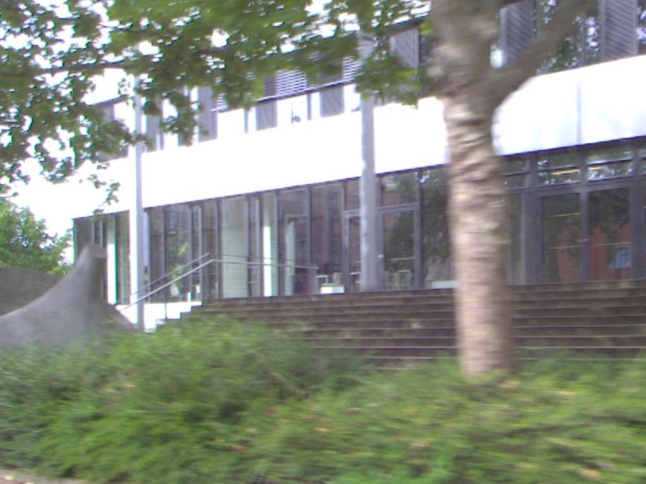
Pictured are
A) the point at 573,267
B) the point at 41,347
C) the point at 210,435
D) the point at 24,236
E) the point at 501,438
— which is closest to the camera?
the point at 501,438

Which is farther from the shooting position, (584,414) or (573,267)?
(573,267)

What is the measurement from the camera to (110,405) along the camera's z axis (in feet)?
23.4

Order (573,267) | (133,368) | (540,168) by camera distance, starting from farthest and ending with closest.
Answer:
(573,267)
(540,168)
(133,368)

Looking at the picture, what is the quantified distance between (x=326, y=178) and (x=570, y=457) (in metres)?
18.1

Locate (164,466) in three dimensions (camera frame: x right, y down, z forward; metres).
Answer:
(-1.24, 1.71, 6.23)

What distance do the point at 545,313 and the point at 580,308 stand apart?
0.63 m

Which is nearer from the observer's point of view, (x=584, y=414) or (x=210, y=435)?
(x=584, y=414)

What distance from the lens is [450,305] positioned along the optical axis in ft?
46.4

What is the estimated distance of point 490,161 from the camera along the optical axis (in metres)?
5.32

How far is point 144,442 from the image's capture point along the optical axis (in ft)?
21.3

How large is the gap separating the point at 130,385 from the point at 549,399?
3.75 metres

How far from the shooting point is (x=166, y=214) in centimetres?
2699

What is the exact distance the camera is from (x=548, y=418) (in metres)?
4.81

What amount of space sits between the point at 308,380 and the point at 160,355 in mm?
1459

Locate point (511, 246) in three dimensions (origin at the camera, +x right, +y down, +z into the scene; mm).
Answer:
(1313, 24, 5338)

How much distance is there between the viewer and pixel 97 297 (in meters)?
10.3

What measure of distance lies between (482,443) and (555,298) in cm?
885

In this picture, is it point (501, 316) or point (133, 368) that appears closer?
point (501, 316)

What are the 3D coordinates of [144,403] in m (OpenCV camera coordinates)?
(-1.42, 1.25, 6.41)

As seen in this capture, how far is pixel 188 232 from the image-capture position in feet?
106

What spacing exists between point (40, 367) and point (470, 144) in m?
5.00

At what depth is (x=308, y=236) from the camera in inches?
1110
